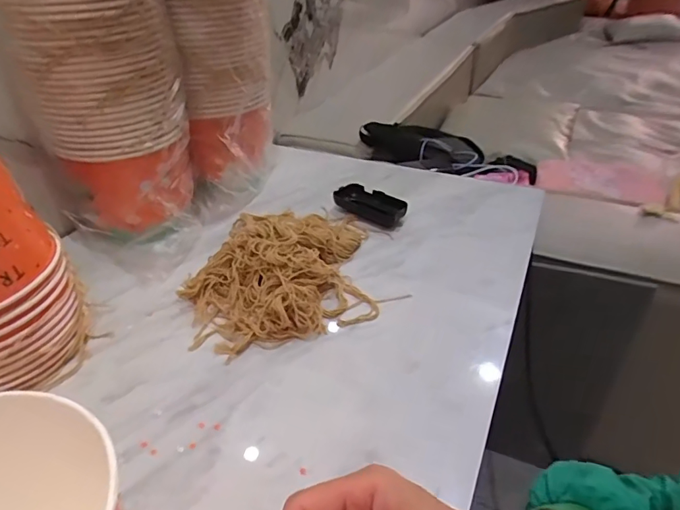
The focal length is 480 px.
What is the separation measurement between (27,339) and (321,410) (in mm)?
276

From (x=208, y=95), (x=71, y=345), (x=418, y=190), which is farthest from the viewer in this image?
(x=418, y=190)

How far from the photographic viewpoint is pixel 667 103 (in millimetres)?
1751

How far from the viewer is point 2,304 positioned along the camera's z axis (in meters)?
0.414

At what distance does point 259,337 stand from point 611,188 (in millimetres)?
913

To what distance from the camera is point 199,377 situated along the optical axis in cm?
45.8

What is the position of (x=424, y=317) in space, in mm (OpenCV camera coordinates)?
(92, 69, 523)

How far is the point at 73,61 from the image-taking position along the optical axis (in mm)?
498

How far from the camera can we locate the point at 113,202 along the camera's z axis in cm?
60.3

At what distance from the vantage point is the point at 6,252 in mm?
410

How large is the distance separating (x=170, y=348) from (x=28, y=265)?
149 millimetres

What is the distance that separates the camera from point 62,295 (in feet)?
1.557

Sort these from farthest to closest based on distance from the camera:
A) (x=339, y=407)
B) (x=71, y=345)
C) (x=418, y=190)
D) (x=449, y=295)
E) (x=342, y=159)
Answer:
(x=342, y=159) > (x=418, y=190) > (x=449, y=295) > (x=71, y=345) > (x=339, y=407)

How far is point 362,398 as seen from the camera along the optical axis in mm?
437

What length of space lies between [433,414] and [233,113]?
1.565ft

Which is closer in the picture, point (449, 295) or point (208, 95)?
point (449, 295)

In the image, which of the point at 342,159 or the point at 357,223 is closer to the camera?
the point at 357,223

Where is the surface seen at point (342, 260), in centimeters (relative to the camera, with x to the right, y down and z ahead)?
(0.4, 0.7, 60.3)

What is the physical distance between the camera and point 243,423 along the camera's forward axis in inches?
16.50

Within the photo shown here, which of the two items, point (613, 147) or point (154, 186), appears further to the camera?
point (613, 147)

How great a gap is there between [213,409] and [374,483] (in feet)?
0.709

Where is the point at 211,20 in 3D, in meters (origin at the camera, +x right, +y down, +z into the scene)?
(-0.164, -0.299, 0.609)

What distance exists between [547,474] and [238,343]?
0.300m
